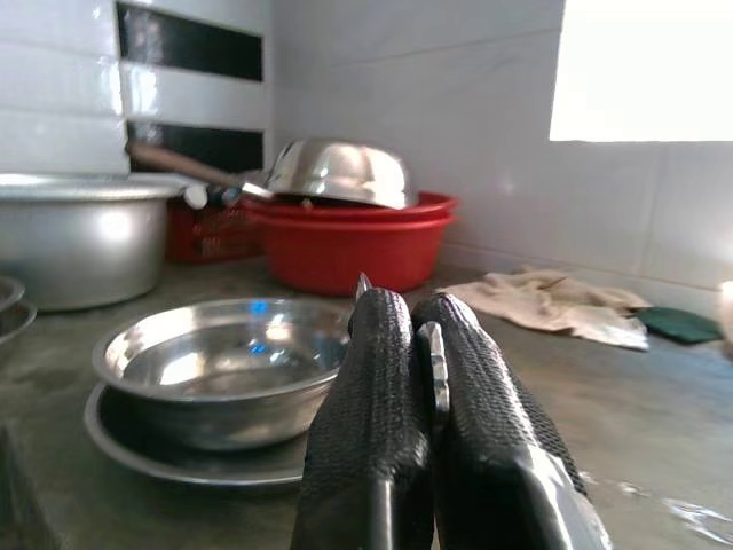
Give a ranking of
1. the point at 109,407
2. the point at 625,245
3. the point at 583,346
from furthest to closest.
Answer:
the point at 625,245, the point at 583,346, the point at 109,407

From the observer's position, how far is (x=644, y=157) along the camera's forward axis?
0.533m

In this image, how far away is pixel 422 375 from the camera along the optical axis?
0.070 metres

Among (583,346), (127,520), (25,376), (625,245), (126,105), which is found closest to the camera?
(127,520)

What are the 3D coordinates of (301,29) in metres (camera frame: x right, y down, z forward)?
(-0.123, -0.454, 0.876)

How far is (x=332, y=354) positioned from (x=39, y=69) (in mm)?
716

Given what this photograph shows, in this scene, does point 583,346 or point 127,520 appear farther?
point 583,346

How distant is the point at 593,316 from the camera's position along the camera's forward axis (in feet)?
1.593

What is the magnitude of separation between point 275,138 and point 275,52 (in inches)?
6.60

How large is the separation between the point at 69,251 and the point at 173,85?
20.09 inches

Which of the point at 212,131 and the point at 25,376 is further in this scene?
the point at 212,131

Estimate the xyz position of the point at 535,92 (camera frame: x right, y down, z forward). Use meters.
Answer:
(0.224, -0.236, 0.618)

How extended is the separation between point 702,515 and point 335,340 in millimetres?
210

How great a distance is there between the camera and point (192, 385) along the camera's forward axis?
0.291m

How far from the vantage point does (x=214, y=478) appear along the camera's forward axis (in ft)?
0.635

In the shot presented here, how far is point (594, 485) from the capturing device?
239mm

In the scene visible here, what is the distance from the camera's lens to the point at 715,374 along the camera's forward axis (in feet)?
1.231

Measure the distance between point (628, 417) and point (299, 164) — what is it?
1.375 feet

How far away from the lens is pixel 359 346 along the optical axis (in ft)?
0.239

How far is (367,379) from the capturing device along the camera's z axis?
64 millimetres

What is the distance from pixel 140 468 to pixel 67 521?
4.6 cm

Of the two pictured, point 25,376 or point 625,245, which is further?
point 625,245

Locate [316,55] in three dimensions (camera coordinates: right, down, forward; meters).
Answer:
(-0.093, -0.397, 0.861)
